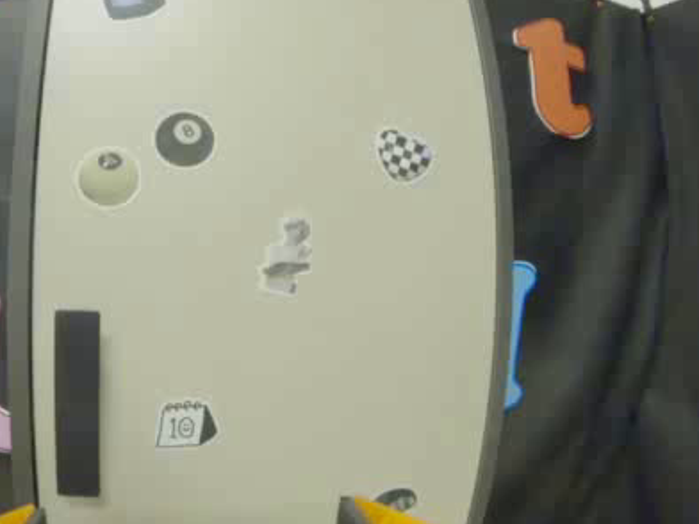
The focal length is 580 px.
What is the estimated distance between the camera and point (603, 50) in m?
1.05

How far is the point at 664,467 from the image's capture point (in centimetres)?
97.4

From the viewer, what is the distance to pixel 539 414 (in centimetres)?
97.3

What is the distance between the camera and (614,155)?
1.05 m

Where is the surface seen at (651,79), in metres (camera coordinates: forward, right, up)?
(1.088, 0.678, 0.439)

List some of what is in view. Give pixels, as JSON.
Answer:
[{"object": "cabinet", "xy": [264, 332]}, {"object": "dark vertical handle", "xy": [77, 403]}]

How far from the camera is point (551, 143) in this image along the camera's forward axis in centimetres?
101.0

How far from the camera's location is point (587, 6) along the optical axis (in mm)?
1072

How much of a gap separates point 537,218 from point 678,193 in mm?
354

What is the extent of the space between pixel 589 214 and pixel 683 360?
0.38 metres

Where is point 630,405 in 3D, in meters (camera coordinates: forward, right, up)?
(1.028, 0.569, -0.303)

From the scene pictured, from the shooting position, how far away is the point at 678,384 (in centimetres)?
99.9

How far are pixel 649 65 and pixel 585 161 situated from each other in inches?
13.84

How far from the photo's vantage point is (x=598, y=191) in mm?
1036

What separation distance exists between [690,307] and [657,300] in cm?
8.1
